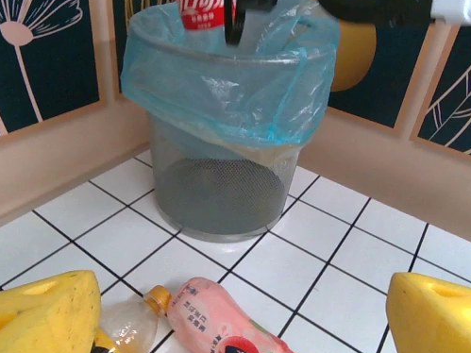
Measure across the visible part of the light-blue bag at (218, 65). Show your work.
Physical size: about 24.2 cm
Edges: (125, 54), (332, 79)
Size in the image = sqrt((332 - 125)^2 + (79 - 54)^2) = 209 px
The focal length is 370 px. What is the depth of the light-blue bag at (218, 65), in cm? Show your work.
Depth = focal length * physical size / size in the image = 370 * 24.2 / 209 = 42.8 cm
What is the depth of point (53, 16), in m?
0.521
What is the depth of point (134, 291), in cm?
46.1
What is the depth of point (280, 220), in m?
0.595
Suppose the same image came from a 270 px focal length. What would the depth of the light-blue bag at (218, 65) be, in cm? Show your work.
Depth = focal length * physical size / size in the image = 270 * 24.2 / 209 = 31.3 cm
